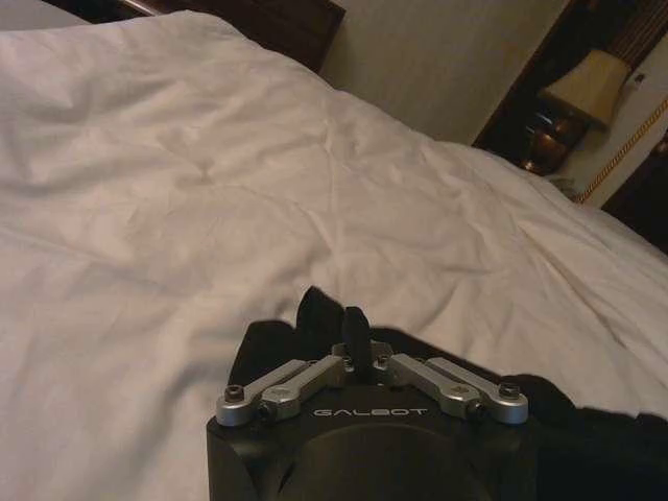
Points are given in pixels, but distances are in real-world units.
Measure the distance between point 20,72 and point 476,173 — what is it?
1248 mm

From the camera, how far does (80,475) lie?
0.659 ft

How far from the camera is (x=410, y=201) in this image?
0.780 meters

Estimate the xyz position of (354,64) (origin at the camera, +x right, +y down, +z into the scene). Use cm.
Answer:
(14.7, -154.8, 330.9)

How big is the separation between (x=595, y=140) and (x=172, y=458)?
9.345 feet

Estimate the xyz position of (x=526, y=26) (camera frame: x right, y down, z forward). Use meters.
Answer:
(1.516, -1.828, 3.251)

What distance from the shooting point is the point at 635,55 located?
235.7 centimetres

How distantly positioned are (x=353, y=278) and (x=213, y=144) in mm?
289

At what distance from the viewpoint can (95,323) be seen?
26.5cm

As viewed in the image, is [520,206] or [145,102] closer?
[145,102]

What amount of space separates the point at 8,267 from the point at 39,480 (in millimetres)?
142

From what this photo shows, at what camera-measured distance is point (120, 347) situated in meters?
0.261

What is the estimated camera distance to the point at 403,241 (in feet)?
2.014

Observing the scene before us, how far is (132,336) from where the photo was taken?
0.890 ft

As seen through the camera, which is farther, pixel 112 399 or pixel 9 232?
pixel 9 232

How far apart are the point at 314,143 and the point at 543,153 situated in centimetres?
214.4

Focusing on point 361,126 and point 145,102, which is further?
point 361,126

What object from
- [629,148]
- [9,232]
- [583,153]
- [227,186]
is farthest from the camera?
[583,153]

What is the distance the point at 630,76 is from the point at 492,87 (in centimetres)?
125.0

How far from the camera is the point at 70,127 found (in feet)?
1.430

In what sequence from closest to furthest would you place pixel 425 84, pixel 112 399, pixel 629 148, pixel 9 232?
pixel 112 399 → pixel 9 232 → pixel 629 148 → pixel 425 84

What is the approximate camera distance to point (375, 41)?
3.231 m

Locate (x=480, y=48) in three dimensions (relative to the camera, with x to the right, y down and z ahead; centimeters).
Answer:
(117.1, -168.4, 331.6)
